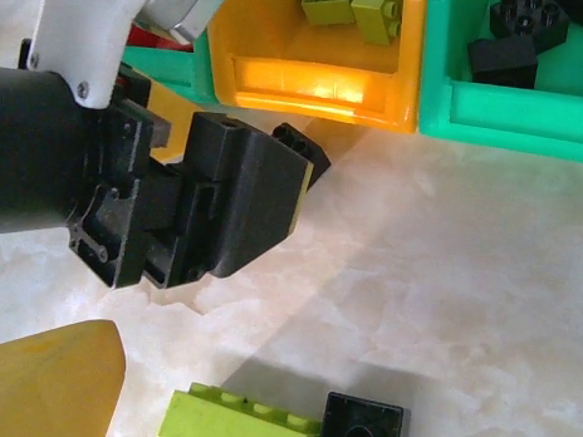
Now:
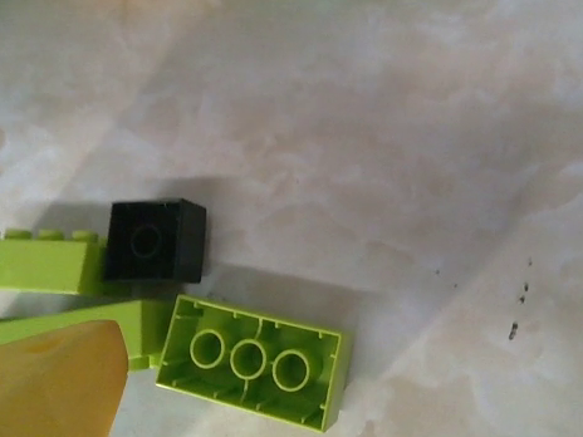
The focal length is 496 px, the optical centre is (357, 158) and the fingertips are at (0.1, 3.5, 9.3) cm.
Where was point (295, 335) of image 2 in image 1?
out of view
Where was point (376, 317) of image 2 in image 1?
out of view
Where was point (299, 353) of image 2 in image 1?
out of view
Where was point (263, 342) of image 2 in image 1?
out of view
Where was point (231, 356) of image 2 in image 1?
out of view
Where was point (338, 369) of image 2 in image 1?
out of view
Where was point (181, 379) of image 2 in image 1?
out of view
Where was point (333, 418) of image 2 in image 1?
out of view
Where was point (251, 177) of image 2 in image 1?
[456, 385]
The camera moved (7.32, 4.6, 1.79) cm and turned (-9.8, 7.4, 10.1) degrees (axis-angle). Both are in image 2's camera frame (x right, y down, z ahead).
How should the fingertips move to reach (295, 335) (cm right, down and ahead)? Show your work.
Match in image 1: out of view, so can't triangulate
Estimated depth ~ 17.6 cm
Right of the camera = (x - centre x) * depth / focal length = (295 - 357) * 17.6 / 496 = -2.2 cm
Down from the camera = (y - centre y) * depth / focal length = (335 - 158) * 17.6 / 496 = 6.3 cm
From the fingertips = (right, down, depth) - fingertips = (-2.2, 6.3, 17.6) - (0.1, 3.5, 9.3) = (-2.3, 2.8, 8.3) cm
Between the fingers? no
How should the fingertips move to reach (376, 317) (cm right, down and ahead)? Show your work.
Match in image 1: out of view, so can't triangulate
Estimated depth ~ 18.6 cm
Right of the camera = (x - centre x) * depth / focal length = (376 - 357) * 18.6 / 496 = 0.7 cm
Down from the camera = (y - centre y) * depth / focal length = (317 - 158) * 18.6 / 496 = 6.0 cm
From the fingertips = (right, down, depth) - fingertips = (0.7, 6.0, 18.6) - (0.1, 3.5, 9.3) = (0.6, 2.5, 9.3) cm
Between the fingers? no
